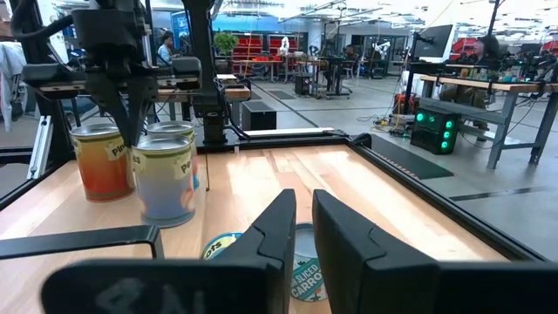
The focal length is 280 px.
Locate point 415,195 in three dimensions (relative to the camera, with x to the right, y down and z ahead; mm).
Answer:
(255, 73, 526)

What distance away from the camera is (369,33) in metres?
4.67

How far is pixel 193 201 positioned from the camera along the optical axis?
1.183 feet

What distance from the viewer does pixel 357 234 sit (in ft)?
0.23

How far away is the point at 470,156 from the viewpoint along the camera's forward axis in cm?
302.9

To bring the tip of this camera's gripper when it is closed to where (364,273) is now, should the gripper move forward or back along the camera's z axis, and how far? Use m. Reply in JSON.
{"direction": "back", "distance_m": 0.051}

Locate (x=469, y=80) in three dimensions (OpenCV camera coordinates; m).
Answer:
(1.687, -0.676, 2.473)

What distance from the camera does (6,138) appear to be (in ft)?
8.92

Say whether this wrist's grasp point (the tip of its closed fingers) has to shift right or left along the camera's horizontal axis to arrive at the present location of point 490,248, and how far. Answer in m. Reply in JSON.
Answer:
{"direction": "right", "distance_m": 0.281}

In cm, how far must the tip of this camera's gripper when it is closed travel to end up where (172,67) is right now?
30.5

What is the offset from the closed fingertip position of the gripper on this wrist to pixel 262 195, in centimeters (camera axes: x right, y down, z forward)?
(-4.2, 5.4, 41.6)

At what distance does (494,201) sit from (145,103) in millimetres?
2587

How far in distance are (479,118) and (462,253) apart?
3001mm

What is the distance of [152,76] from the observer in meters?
0.34

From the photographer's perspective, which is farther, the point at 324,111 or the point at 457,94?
the point at 324,111

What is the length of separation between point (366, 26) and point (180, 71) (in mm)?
5013

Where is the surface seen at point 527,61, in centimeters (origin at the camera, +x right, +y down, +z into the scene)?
(236.2, -90.9, 265.6)

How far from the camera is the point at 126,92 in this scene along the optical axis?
340 millimetres

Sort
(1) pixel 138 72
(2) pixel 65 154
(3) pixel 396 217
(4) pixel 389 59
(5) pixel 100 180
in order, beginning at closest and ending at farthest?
(1) pixel 138 72 → (5) pixel 100 180 → (3) pixel 396 217 → (2) pixel 65 154 → (4) pixel 389 59

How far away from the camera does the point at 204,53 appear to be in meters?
0.65

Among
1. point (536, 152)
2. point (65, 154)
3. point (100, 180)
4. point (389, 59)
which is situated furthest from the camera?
point (389, 59)

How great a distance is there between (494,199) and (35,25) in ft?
9.09

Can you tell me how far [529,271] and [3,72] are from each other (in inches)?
161.90

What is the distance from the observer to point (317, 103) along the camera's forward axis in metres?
4.58

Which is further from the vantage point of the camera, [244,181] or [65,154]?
[65,154]

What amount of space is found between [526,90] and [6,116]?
4.96 meters

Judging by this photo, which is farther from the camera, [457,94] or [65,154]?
[457,94]
